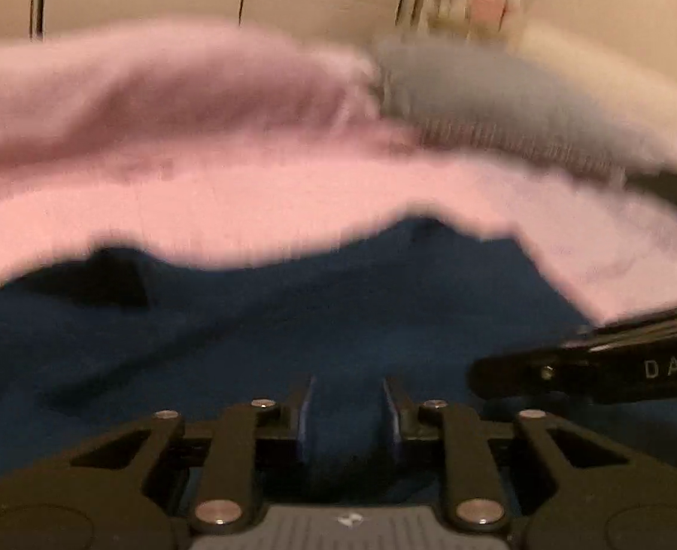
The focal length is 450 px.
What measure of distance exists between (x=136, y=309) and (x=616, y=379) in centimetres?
21.7

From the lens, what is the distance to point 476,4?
1.55m

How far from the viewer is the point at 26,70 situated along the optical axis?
1.053 feet

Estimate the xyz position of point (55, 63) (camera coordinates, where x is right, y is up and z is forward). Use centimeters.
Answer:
(-28.0, 20.7, 34.0)

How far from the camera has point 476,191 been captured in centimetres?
47.3

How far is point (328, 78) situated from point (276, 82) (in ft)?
0.23

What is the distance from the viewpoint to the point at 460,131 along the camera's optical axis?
0.54 m

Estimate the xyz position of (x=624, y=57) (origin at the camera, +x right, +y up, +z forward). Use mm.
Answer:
(930, 717, 1118)

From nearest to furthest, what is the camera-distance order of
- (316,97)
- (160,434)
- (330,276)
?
(160,434) < (330,276) < (316,97)

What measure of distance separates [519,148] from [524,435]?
558 millimetres

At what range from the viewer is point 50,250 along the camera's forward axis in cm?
26.2

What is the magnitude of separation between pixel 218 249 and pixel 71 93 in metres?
0.22

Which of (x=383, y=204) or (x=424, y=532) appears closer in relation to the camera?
(x=424, y=532)

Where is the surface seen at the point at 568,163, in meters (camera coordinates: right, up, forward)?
(0.332, 0.161, 0.574)

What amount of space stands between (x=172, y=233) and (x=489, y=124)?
425mm

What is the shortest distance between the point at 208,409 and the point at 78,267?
0.377 ft

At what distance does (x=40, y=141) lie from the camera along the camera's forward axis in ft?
1.05

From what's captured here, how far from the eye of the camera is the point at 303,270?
0.27m

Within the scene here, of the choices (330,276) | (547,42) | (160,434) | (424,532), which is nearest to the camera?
(424,532)

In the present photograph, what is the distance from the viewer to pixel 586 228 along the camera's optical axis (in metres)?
0.47

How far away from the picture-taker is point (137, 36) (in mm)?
420

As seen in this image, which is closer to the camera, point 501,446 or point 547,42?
point 501,446

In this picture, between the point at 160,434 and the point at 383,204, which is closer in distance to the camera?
the point at 160,434
